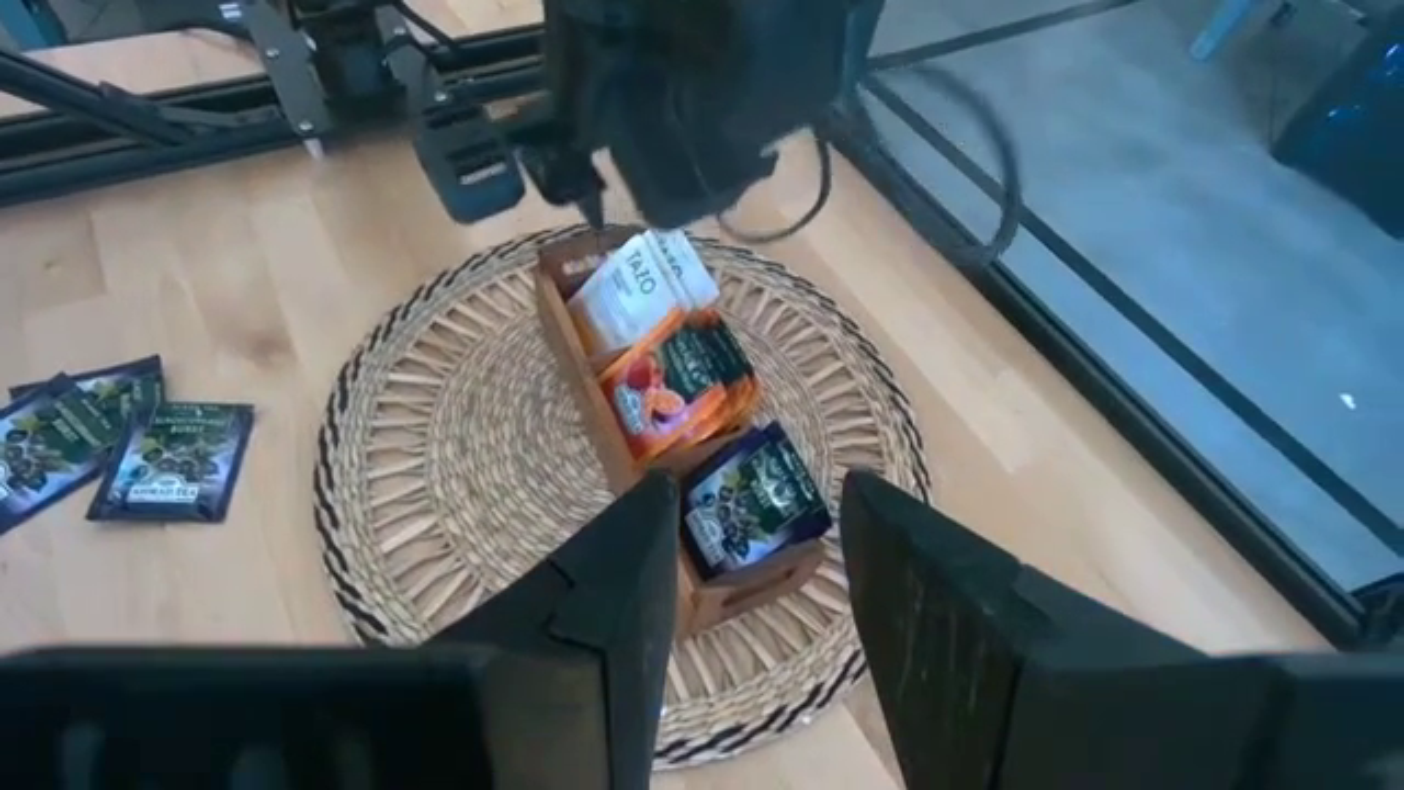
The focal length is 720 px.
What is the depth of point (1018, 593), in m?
0.068
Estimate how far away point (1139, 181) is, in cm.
220.9
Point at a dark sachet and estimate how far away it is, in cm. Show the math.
Position in the image: (753, 494)
Edge pixels: (718, 453), (773, 556)
Size in pixels = √((773 - 718)² + (556 - 453)²) = 117 px
Real size ≈ 6.3 cm
Depth = focal length · real size / size in pixels = 720 · 6.3 / 117 = 38.8 cm
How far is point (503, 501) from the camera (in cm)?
42.2
